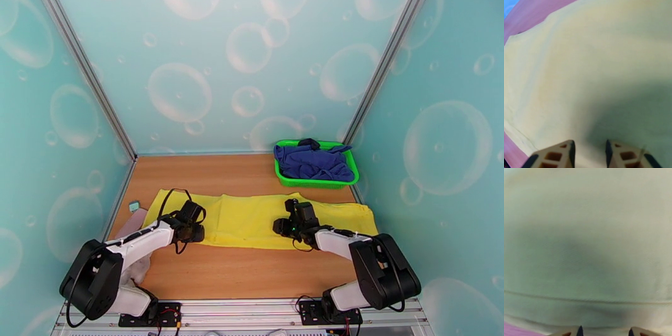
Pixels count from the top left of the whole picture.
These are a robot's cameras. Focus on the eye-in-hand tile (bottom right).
Along the gripper's pointing direction, the trousers at (615, 241) lie ahead of the fingertips by 4.0 centimeters.
The alignment correction needed for the trousers at (615, 241) in the end effector's frame is 0.3 centimeters to the right and 4.9 centimeters up.
